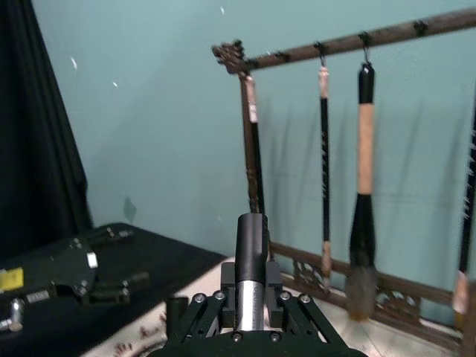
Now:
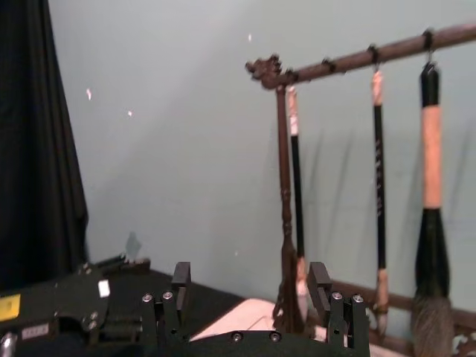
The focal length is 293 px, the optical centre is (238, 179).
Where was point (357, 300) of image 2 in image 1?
on the gripper
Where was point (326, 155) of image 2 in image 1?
[286, 135]
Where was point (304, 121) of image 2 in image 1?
[266, 103]
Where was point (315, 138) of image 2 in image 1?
[276, 119]
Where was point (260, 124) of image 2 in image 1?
[228, 105]
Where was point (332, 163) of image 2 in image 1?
[291, 143]
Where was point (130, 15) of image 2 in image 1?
out of view
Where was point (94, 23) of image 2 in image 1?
out of view
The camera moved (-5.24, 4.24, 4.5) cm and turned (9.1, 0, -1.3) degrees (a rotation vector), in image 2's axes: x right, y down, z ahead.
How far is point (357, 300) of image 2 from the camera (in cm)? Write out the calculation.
Match in image 1: it moves with the camera, so can't triangulate
Depth: about 13.3 cm
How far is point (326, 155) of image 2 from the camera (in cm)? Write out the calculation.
Match in image 1: (286, 135)
Lens distortion: small
Without the rotation = (286, 135) rotated by (-9.1, 0, 1.3) degrees = (286, 183)
Parallax in x = 286 - 326 = -40 px
Pixels from centre = 286 - 238 = 48 px
Depth = (focal length * move right - pixels from centre * move ahead) / parallax = (293 * (-5.24) - 48 * 4.5) / (-40) = (-1535.32 - 216) / (-40) = -1751.32 / (-40) = 43.8 cm
